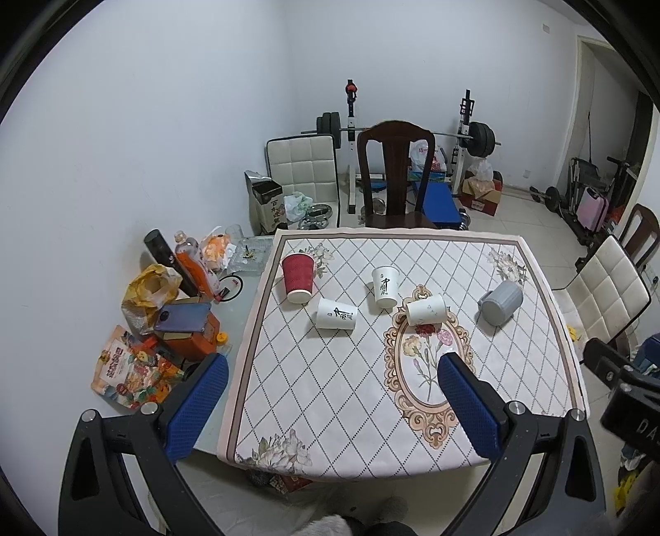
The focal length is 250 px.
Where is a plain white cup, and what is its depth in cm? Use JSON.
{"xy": [426, 309], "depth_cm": 54.6}
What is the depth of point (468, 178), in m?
1.96
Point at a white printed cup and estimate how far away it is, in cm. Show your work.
Pixel: (385, 285)
Endpoints: (385, 266), (386, 309)
Apparent span = √((386 − 385)² + (309 − 266)²) = 43 px
True span ≈ 10.9 cm
Depth = focal length × true span ÷ apparent span = 250 × 10.9 ÷ 43 = 63.4 cm
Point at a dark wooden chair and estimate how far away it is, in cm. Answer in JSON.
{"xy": [394, 173], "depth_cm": 126.0}
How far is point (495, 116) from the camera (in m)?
1.72
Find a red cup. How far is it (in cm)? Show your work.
Pixel: (297, 277)
Endpoints: (296, 252), (303, 303)
Apparent span = √((303 − 296)² + (303 − 252)²) = 51 px
True span ≈ 13.5 cm
Depth = focal length × true span ÷ apparent span = 250 × 13.5 ÷ 51 = 66.2 cm
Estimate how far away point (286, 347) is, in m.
0.58
